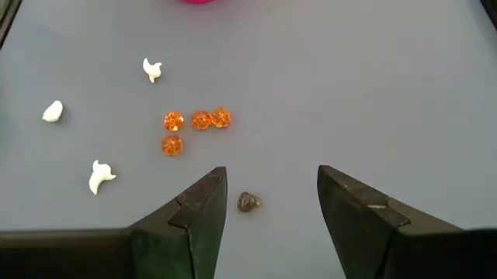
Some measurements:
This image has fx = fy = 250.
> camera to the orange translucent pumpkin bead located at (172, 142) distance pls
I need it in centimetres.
roughly 28.2 cm
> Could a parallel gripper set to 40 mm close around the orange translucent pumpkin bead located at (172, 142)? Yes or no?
yes
